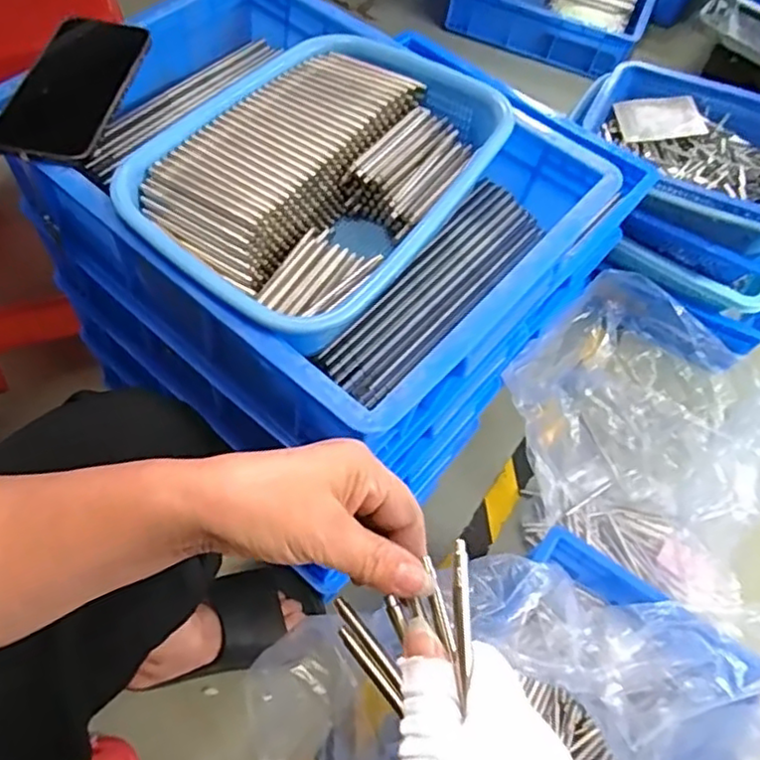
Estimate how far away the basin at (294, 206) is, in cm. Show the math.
Opposite edges: (409, 53), (201, 286)
Actual size: about 24.1 cm
Apparent size = sqrt((409 - 201)^2 + (286 - 53)^2) = 312 px
Focal length: about 640 px
Distance = focal length * actual size / apparent size = 640 * 24.1 / 312 = 49.4 cm
